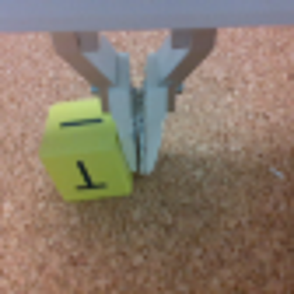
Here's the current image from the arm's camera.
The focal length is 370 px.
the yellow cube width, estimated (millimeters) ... 33
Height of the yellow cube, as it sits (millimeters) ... 37
